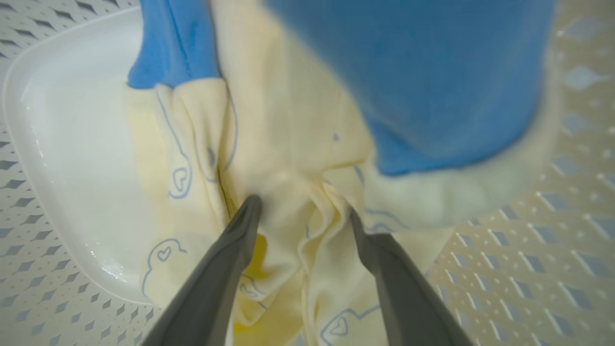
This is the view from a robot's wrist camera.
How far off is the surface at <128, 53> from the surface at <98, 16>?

about 21 millimeters

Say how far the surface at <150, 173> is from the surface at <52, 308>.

about 127 millimeters

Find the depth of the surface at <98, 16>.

about 94 millimeters

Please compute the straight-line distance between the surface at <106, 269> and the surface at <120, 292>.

about 21 millimeters

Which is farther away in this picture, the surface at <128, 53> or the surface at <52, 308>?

the surface at <52, 308>

